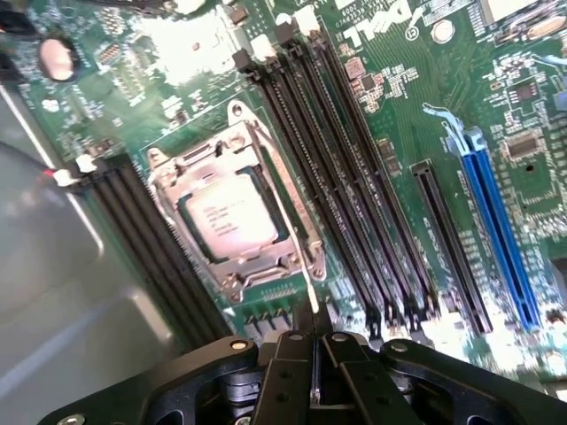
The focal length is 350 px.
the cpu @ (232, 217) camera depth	19 cm
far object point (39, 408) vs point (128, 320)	Point (128, 320)
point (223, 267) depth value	20 cm
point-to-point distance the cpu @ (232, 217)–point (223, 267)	3 cm
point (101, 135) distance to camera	20 cm
